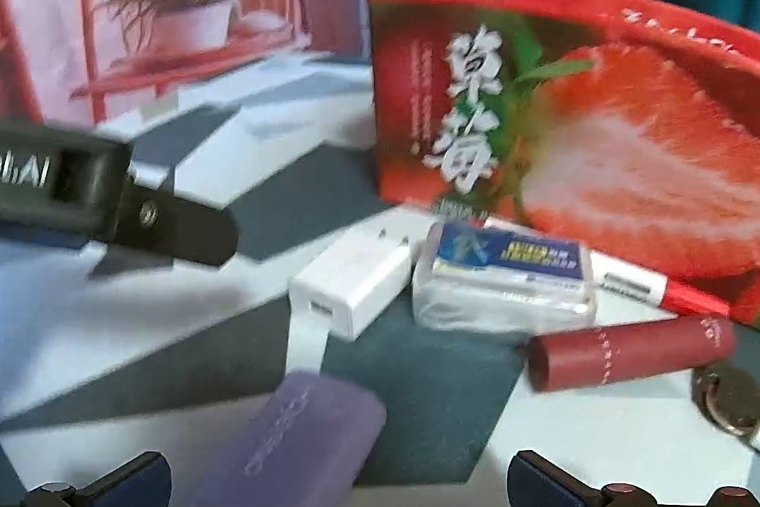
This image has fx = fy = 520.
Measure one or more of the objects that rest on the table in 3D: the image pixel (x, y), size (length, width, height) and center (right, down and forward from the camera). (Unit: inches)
- dark red tube: [596, 356]; [3.9, 0.7, 0.9]; [4.2, 1.6, 7.6] in

